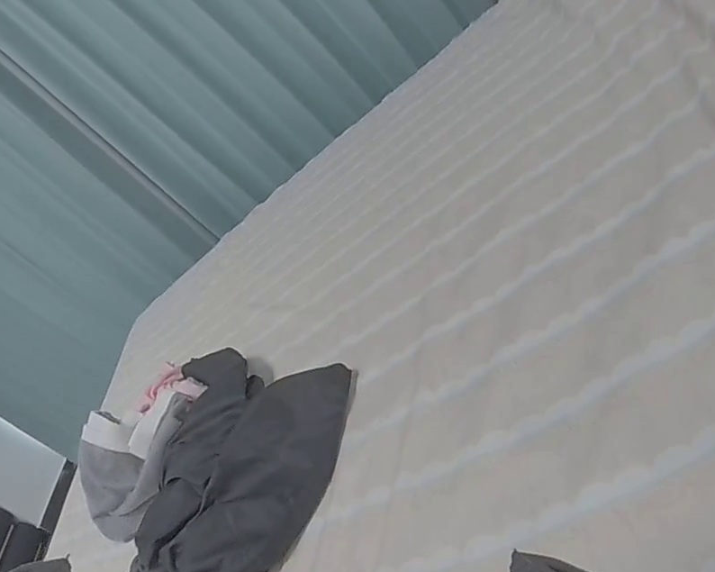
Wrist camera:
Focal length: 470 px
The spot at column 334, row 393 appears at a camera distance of 19.9 in.
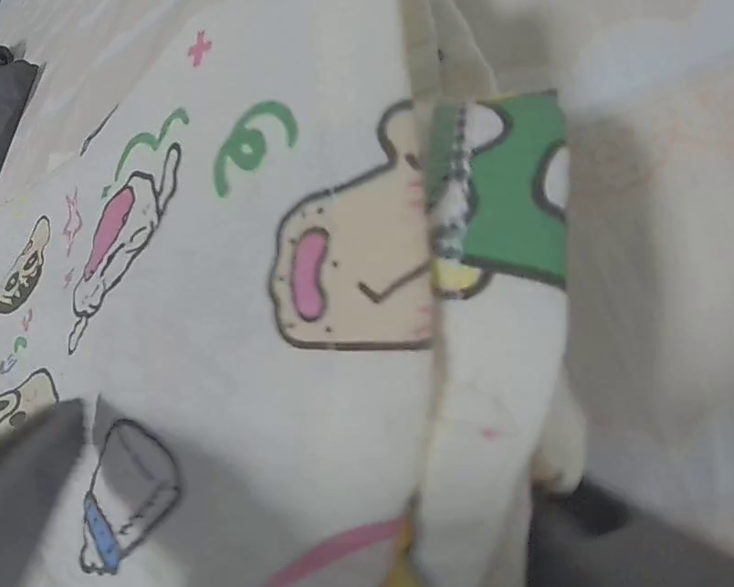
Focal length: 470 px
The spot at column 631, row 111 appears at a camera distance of 3.5 in.
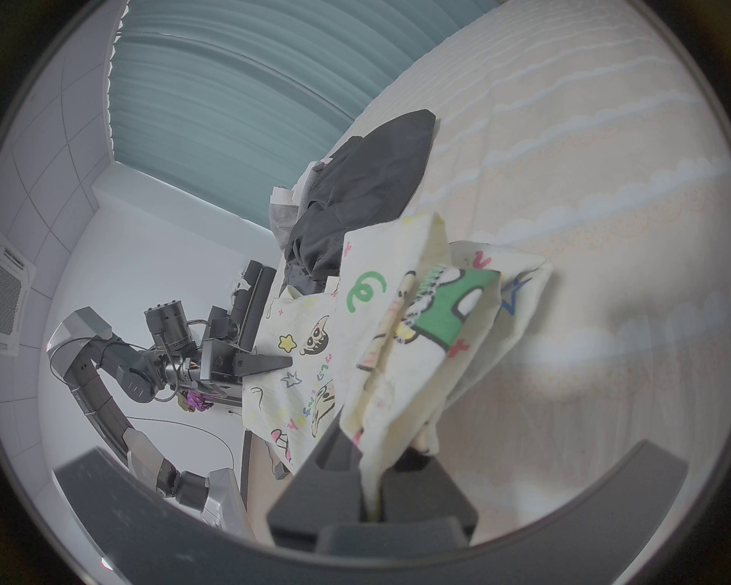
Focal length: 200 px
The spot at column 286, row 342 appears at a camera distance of 8.2 in.
